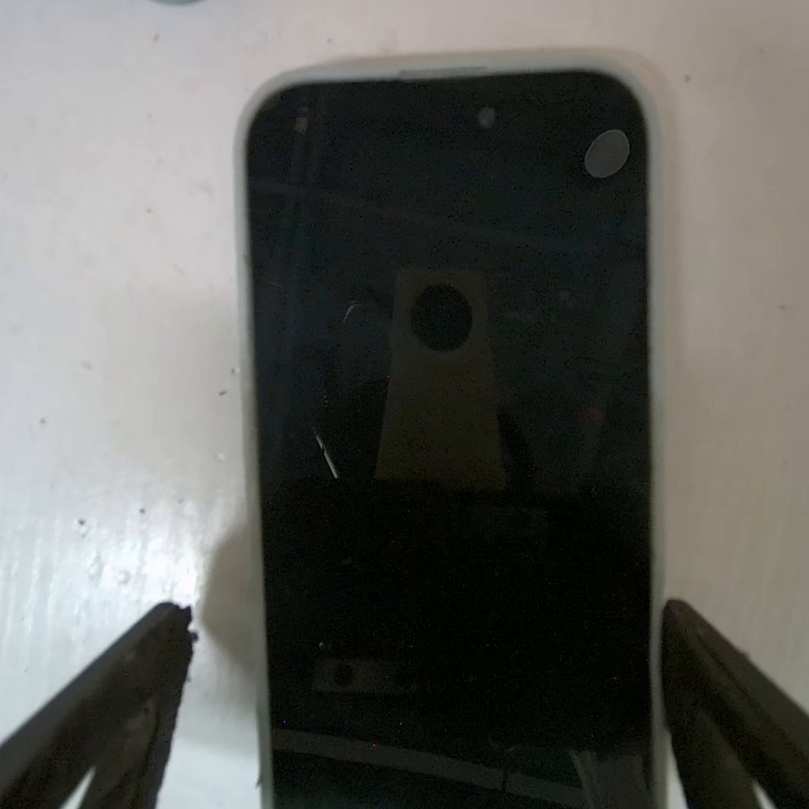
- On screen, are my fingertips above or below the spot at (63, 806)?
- Above.
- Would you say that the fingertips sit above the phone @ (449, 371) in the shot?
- No.
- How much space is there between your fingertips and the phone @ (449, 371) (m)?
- Approximately 0.046 m.
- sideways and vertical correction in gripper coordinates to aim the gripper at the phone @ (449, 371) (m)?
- 0.007 m to the right; 0.040 m up.
